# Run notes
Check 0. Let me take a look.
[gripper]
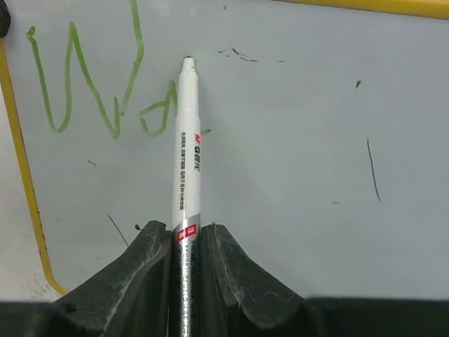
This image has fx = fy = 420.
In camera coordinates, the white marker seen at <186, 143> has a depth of 149 mm.
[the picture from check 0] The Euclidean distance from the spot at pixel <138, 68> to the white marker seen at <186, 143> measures 52 mm.
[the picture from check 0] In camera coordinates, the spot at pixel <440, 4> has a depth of 149 mm.
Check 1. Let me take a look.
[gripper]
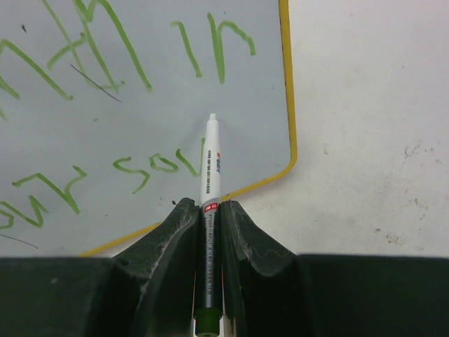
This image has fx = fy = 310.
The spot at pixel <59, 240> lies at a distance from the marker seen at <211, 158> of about 160 mm.
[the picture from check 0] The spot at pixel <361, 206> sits 200 mm from the camera.
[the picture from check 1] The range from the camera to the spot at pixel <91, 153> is 197 mm.
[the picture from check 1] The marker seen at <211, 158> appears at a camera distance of 162 mm.
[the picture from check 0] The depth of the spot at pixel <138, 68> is 180 mm.
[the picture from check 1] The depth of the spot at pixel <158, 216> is 258 mm.
